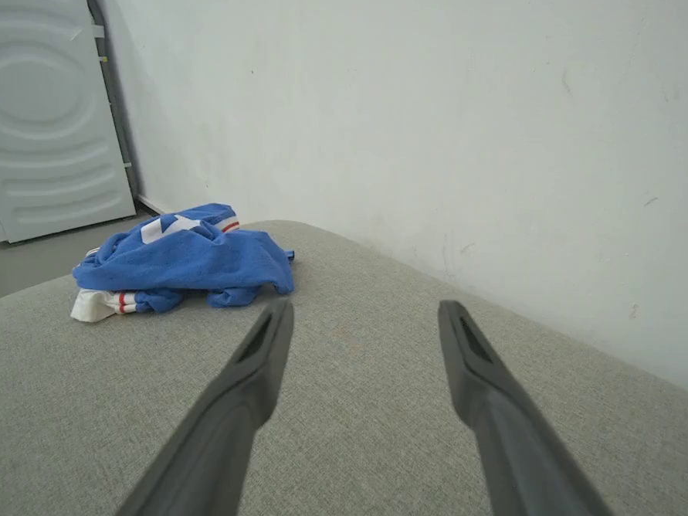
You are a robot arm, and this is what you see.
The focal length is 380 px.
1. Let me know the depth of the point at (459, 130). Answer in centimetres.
51.1 centimetres
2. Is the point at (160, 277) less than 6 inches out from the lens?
no
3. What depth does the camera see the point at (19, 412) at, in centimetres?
27.2 centimetres
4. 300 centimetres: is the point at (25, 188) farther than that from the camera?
no
